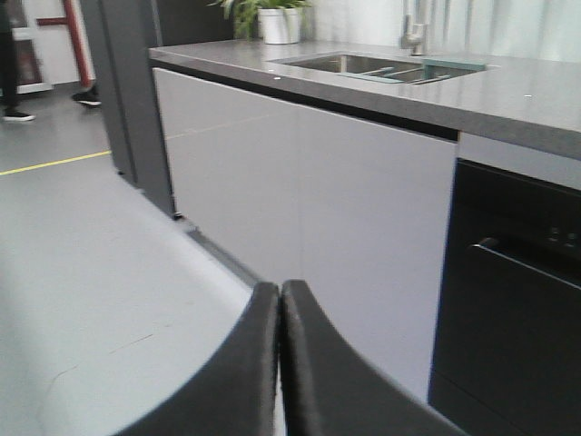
the spot at [34, 323] observed depth: 1.5 metres
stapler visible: No
pixel of the steel tap: [414, 27]
white pot pixel: [279, 23]
